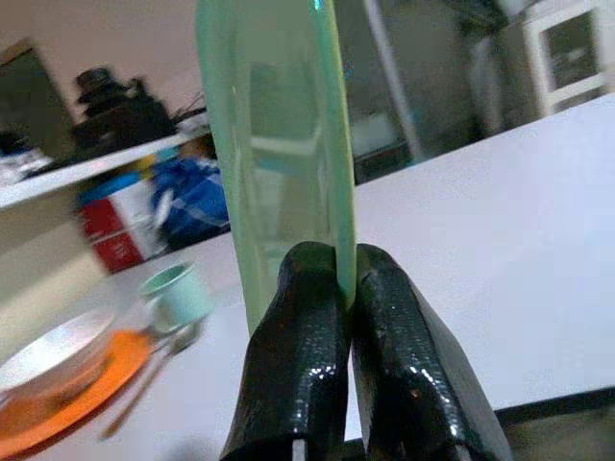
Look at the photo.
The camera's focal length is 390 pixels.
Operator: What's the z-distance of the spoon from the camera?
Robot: about 53.6 cm
